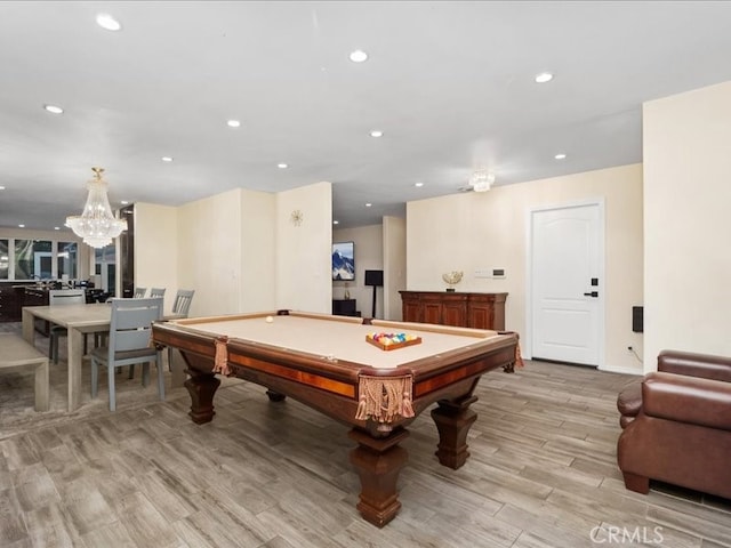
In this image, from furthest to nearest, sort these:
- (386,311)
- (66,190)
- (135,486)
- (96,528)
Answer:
(386,311) → (66,190) → (135,486) → (96,528)

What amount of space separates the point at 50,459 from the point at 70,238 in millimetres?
10739

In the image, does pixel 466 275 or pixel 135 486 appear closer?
pixel 135 486

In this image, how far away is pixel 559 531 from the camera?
175 centimetres

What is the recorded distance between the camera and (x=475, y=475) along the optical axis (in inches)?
88.6

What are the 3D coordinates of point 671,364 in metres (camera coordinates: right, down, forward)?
(1.99, 0.59, 2.46)

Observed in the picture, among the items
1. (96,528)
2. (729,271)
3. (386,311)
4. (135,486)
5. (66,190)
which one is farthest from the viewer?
(386,311)

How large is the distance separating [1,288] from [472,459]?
11.5m

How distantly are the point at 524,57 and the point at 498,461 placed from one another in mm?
2513

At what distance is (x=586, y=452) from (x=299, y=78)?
316cm

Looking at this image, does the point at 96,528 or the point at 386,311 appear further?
the point at 386,311

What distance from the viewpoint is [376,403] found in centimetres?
149

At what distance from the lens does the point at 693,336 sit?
105 inches

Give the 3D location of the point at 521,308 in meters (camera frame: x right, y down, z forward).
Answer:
(2.24, 0.50, 5.43)

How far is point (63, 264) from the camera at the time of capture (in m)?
10.9

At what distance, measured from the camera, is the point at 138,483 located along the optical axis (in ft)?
7.05

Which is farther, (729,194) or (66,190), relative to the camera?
(66,190)

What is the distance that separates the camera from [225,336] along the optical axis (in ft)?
7.80

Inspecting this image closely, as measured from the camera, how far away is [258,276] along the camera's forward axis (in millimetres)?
5973

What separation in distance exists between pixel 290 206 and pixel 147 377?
3135mm

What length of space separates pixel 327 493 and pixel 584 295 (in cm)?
427

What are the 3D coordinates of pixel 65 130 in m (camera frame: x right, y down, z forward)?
(-2.68, -1.28, 3.38)

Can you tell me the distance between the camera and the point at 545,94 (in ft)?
9.07
